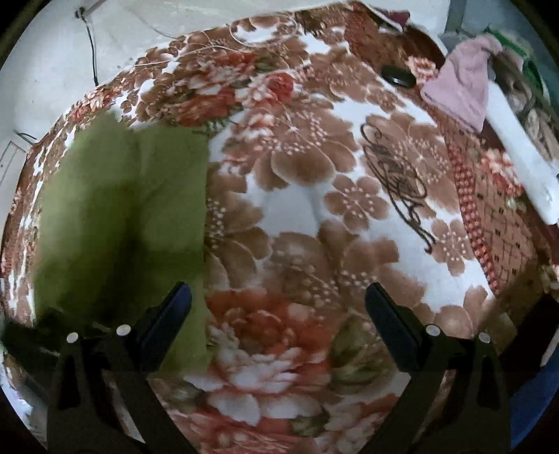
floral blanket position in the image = (300, 217)
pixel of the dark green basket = can't see any dark green basket
